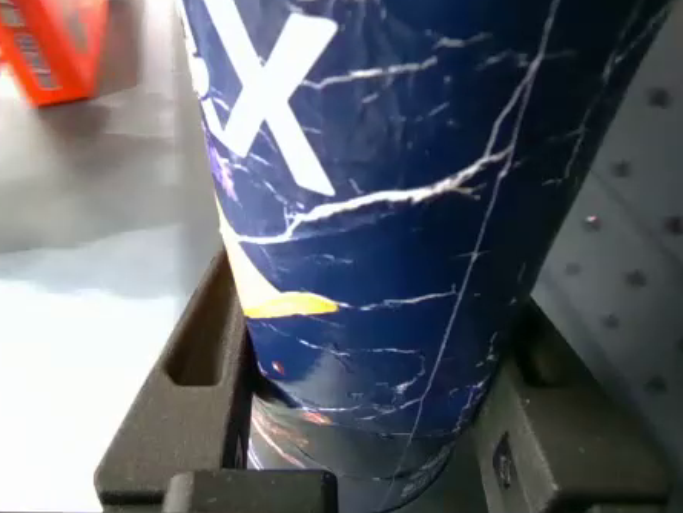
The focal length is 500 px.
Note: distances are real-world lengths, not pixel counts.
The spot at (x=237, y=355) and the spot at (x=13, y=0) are 0.306 m apart.
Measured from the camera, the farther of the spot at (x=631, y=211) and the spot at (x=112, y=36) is the spot at (x=112, y=36).
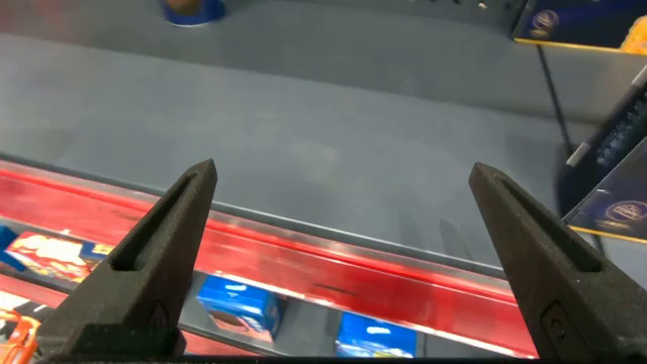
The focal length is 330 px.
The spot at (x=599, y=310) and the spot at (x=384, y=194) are 0.137 m apart.
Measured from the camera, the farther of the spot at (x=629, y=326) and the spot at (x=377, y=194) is the spot at (x=377, y=194).
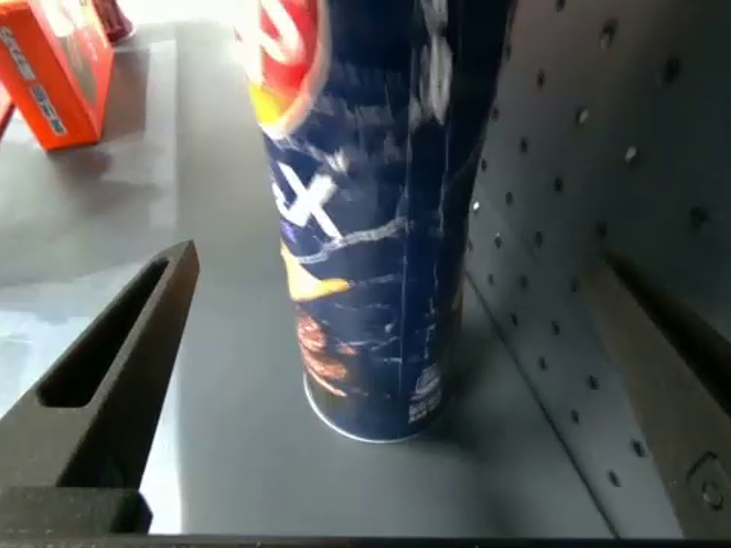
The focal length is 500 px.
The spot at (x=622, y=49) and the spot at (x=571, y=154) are 0.037 m apart.
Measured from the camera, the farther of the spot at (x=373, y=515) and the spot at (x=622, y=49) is the spot at (x=373, y=515).
